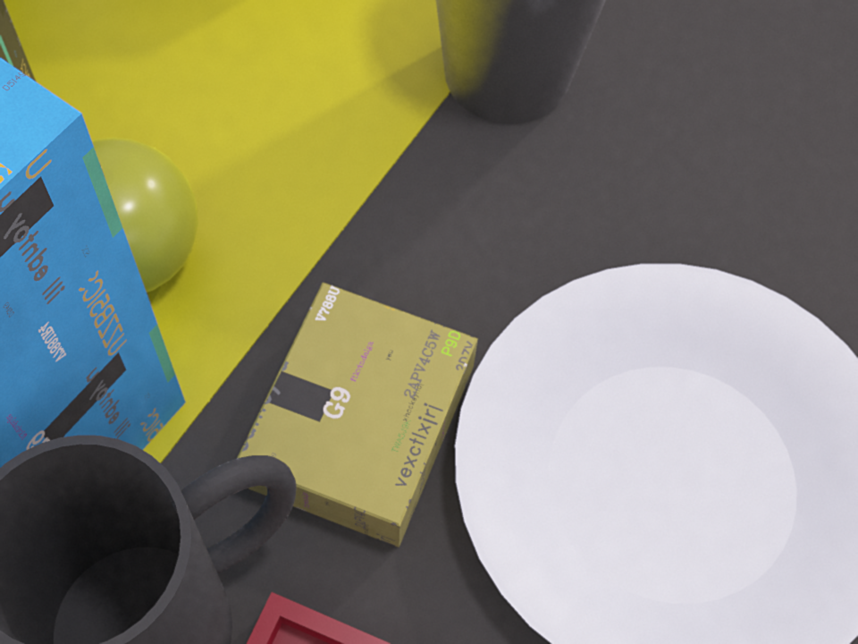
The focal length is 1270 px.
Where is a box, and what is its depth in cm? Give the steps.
Location: (362, 410)
Opposite edges: (313, 513), (397, 309)
Apparent span = √((397 − 313)² + (513 − 309)²) = 221 px
True span ≈ 8.5 cm
Distance from the camera = focal length × true span ÷ apparent span = 1270 × 8.5 ÷ 221 = 48.8 cm
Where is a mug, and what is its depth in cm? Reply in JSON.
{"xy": [122, 544], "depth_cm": 47.1}
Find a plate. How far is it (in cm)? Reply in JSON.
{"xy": [667, 463], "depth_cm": 50.0}
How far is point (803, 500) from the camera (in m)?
0.493
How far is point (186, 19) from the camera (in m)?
0.594
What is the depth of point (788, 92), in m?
0.587
